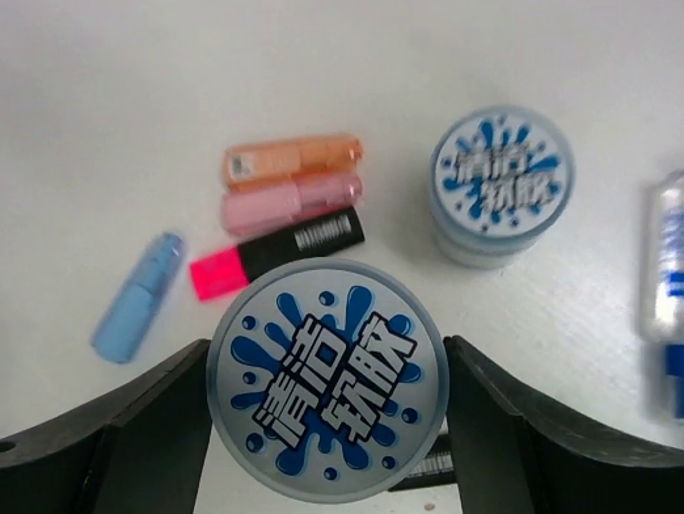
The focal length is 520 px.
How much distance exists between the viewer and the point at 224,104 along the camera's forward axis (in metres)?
0.34

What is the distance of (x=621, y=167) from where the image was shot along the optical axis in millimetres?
295

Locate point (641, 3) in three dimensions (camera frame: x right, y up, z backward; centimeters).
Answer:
(17.9, 15.2, -31.2)

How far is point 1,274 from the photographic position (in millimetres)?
345

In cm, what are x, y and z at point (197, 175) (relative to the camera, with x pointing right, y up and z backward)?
(-9.3, 5.2, -33.5)

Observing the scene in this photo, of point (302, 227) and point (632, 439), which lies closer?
point (632, 439)

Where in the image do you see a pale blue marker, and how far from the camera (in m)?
[138,298], 0.314 m

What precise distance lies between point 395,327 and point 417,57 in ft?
0.81

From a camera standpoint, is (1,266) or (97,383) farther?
(1,266)

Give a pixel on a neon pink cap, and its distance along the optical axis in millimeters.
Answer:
(218, 273), 305 millimeters

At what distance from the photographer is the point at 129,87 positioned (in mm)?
356

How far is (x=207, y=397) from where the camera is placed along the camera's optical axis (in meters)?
0.13

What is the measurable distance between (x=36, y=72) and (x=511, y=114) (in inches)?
12.91

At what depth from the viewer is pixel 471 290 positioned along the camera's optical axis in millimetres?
295

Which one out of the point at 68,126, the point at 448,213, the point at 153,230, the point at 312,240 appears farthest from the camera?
the point at 68,126

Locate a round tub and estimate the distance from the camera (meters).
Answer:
[329, 403], 0.130 meters

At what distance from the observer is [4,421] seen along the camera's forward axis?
32.6cm

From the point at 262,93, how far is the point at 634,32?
229mm

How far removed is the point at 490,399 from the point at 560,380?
210 mm

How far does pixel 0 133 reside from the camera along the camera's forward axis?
1.202ft
